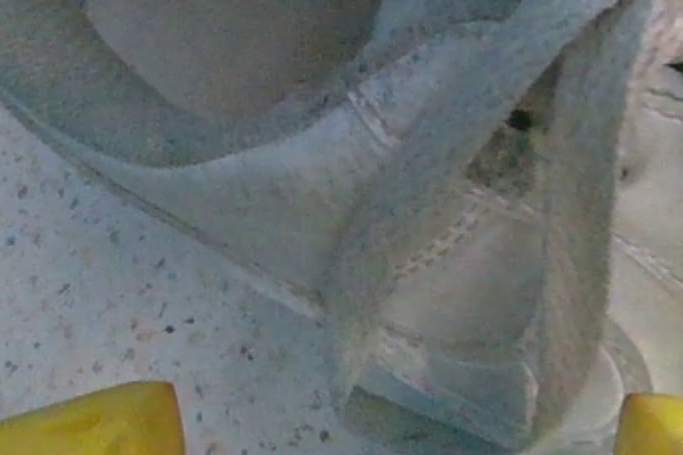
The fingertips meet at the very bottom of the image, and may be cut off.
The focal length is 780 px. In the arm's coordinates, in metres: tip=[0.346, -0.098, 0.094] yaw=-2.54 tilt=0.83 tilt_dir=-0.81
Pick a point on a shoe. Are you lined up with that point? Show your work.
Shoe: at (580, 130)
Spot straight below the gripper: (466, 435)
Error right in the picture: about 0.022 m
Error up in the picture: about 0.027 m
Picture right, in the arm's axes = (cos(yaw), sin(yaw)) = (cos(-2.54), sin(-2.54)) = (-0.824, -0.566)
Picture up, in the arm's axes = (-sin(yaw), cos(yaw)) = (0.566, -0.824)
Move = error right * picture right + error up * picture up = 0.022 * (-0.824, -0.566) + 0.027 * (0.566, -0.824) = (-0.003, -0.035) m
Goal = tip + move = (0.346, -0.098) + (-0.003, -0.035) = (0.343, -0.133) m
Distance to move = sqrt((-0.003)^2 + (-0.035)^2) = 0.035 m
Lined up (within 0.02 m)? 0.035 >= 0.02, so no
